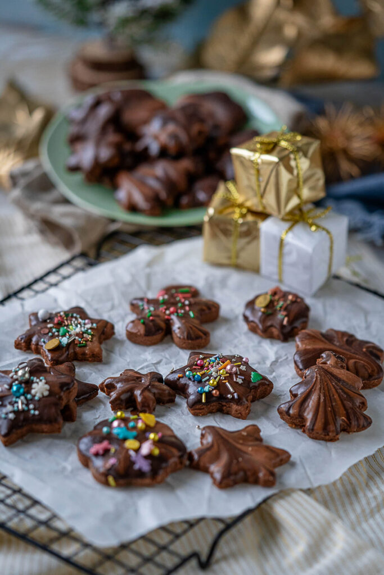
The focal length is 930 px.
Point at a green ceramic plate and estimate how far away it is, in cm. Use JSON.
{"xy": [104, 194], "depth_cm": 81.9}
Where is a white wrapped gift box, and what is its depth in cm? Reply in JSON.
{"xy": [303, 250], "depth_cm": 66.7}
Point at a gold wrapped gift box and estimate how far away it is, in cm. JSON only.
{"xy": [278, 172], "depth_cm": 66.0}
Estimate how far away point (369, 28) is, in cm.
93.4
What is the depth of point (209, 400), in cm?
58.4
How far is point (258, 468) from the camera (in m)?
0.55
